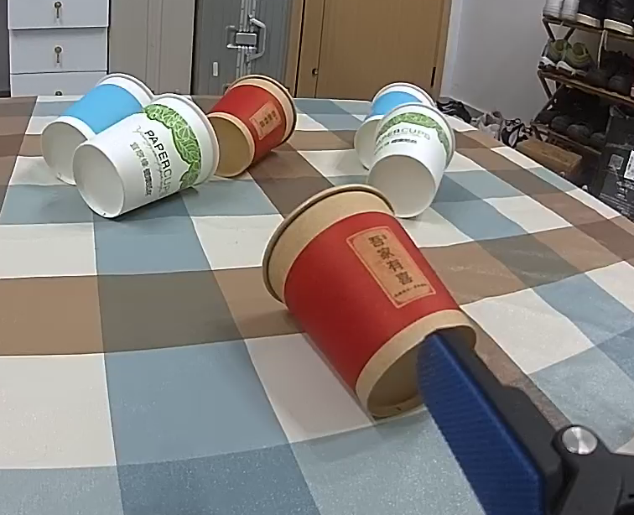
Estimate how far the point at (357, 480) lies from the point at (474, 276) in the physical scene. Round it.
=> 20 centimetres.
Give me the depth of the point at (357, 480). Round it.
=> 20 centimetres.
is the point at (578, 198) more distant from the lens than the point at (480, 428)
Write 1 for yes and 0 for no.
=> 1
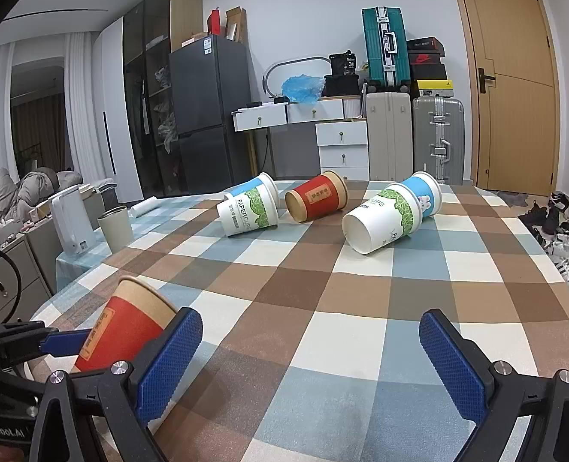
Estimate how far the point at (143, 55) lies from the point at (260, 114) in the physical scene. Round it.
=> 226 centimetres.
Give me the depth of the point at (270, 31). Round it.
=> 214 centimetres.
is the point at (421, 445) more distant from the lens than the point at (359, 154)
Write 1 for yes and 0 for no.
=> 0
